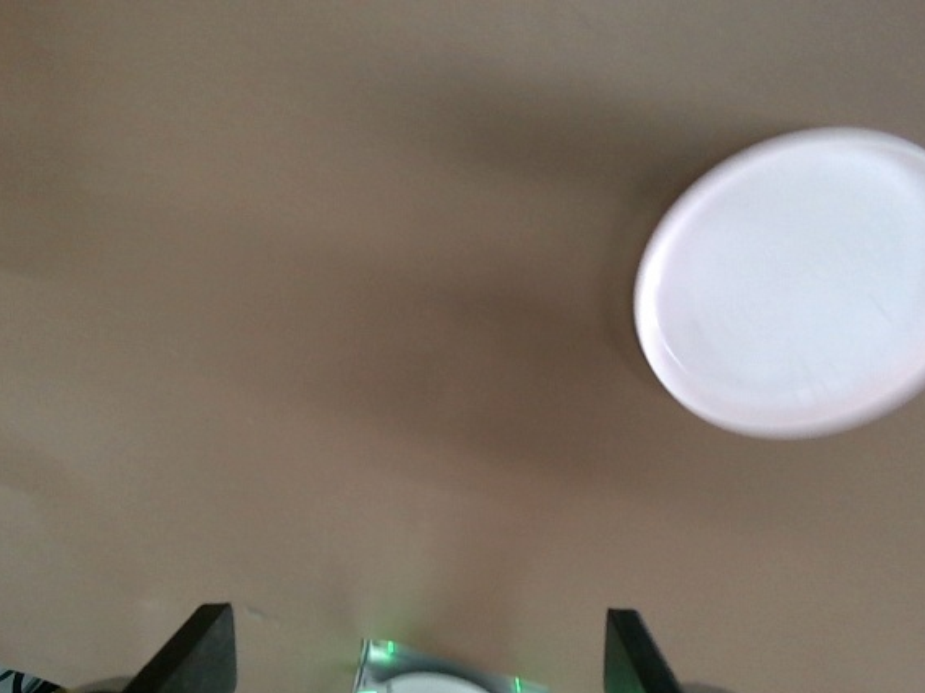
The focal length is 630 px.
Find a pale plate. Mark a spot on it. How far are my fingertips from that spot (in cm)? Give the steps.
Where the fingertips would meet: at (425, 623), depth ≈ 16.4 cm
Pale plate: at (814, 278), depth ≈ 37.4 cm
Ahead = object depth - fingertip depth = 37.4 - 16.4 = 21.0 cm
Right of the fingertips ≈ 21.8 cm
Down from the fingertips ≈ -12.9 cm
Distance = √(ahead² + right² + down²) = √(21.0² + 21.8² + (-12.9)²) = 32.9 cm
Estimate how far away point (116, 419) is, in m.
0.532
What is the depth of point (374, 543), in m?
0.556
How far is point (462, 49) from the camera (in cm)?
34.5
